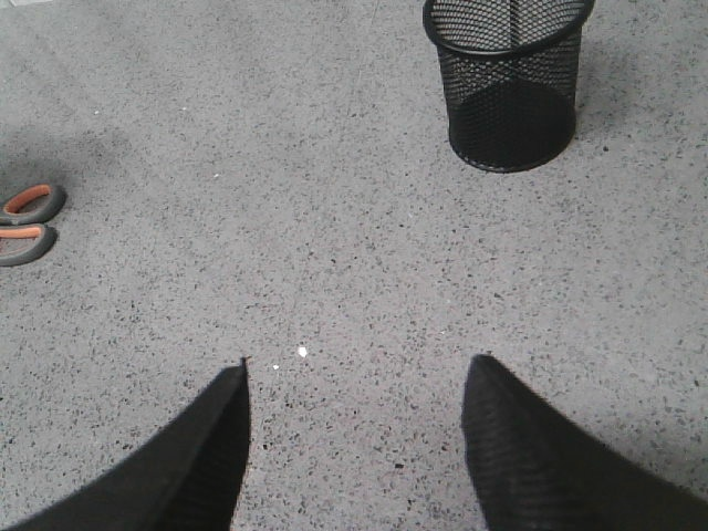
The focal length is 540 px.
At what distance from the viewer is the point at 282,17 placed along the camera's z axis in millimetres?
513

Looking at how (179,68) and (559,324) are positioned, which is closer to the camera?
(559,324)

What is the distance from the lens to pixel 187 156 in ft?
1.438

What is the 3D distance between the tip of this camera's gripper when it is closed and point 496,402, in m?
0.035

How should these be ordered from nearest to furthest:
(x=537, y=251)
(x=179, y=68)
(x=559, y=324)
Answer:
(x=559, y=324)
(x=537, y=251)
(x=179, y=68)

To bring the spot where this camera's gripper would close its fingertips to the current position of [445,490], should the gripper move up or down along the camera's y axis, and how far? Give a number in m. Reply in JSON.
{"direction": "down", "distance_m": 0.080}

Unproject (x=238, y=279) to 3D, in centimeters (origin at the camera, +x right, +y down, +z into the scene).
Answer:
(-7.9, 1.7, 35.8)

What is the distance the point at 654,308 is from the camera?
0.279 meters

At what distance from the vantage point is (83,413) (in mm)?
332

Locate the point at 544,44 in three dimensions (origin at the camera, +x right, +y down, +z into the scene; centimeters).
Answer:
(9.1, -10.2, 26.8)

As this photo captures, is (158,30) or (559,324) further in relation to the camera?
(158,30)

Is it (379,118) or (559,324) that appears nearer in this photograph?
(559,324)

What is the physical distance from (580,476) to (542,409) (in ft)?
0.062

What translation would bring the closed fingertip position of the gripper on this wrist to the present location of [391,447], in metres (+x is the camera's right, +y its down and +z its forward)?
(0.016, 0.066, 0.158)

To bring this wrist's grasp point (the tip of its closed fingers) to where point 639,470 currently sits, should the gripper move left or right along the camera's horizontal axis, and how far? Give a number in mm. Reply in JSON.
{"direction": "right", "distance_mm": 37}

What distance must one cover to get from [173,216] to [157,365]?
0.392 feet

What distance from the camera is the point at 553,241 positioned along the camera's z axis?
31.4 centimetres

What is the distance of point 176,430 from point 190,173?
0.367m

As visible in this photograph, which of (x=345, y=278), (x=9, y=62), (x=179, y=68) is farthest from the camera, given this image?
(x=9, y=62)

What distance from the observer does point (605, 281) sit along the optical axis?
0.963 ft

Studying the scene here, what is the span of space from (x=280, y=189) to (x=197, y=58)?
205mm

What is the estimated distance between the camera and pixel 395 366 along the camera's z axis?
29.8 centimetres

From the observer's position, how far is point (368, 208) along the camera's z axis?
1.189 ft

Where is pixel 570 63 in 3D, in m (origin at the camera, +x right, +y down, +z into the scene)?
(0.116, -0.104, 0.298)

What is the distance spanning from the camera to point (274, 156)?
0.413 metres

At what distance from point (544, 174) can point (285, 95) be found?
0.222 meters

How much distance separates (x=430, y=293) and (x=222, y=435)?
0.772 feet
